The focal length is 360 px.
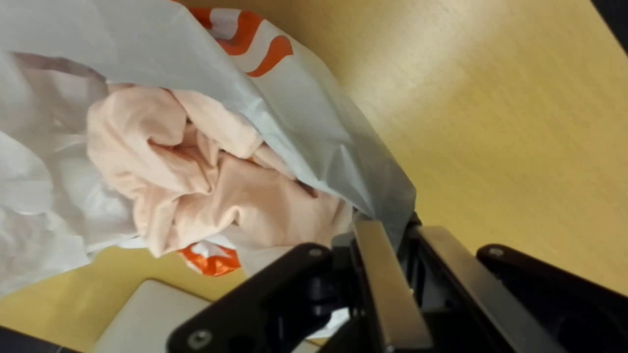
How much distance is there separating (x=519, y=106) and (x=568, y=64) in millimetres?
51

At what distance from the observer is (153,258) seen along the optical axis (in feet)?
1.708

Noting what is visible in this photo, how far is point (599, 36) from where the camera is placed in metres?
0.306

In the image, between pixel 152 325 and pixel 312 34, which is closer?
pixel 312 34

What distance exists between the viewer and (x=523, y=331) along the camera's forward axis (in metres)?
0.076

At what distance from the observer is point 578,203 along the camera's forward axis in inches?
16.52

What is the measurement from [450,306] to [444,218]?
1.188 ft

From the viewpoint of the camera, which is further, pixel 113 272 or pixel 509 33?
pixel 113 272

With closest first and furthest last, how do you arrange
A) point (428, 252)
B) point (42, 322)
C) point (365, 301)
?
point (365, 301), point (428, 252), point (42, 322)

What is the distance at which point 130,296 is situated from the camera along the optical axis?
1.908 ft

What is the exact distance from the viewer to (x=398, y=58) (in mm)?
325

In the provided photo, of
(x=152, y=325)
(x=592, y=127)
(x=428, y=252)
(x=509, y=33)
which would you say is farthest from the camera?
(x=152, y=325)

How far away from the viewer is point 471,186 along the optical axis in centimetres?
41.1

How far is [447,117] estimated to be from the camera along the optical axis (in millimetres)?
359

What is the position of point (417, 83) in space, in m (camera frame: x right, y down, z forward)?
(0.096, -0.090, 0.339)

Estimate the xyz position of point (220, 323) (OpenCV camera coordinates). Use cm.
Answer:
(-2.2, 3.4, 8.4)

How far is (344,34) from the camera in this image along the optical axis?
0.314 m

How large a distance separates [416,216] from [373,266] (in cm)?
6.1

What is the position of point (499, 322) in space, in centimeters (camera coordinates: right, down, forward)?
(4.1, 3.2, 8.1)

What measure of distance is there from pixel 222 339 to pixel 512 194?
41.9cm

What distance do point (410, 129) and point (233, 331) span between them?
32.2 centimetres

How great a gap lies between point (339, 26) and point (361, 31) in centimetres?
2.0

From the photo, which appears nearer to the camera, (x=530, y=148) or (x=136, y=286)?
(x=530, y=148)
